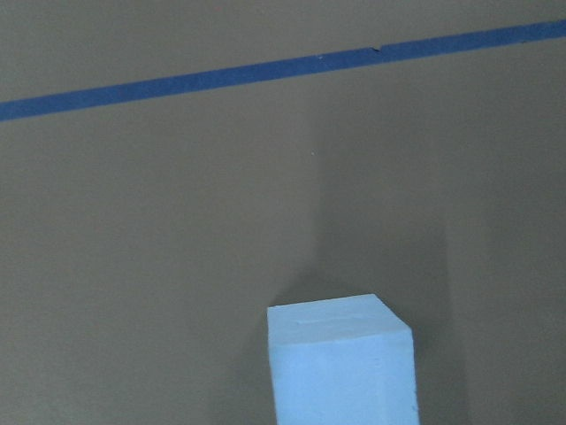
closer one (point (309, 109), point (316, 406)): Point (316, 406).
